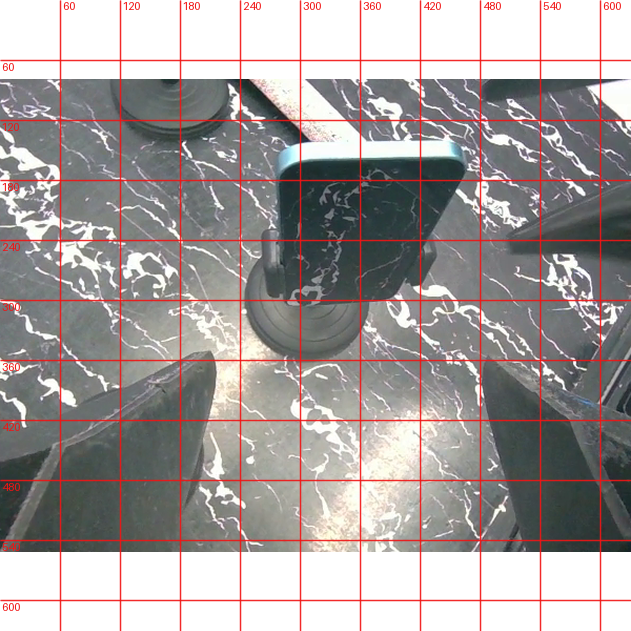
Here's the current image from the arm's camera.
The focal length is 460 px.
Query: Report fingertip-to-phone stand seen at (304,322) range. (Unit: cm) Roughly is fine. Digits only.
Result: 26
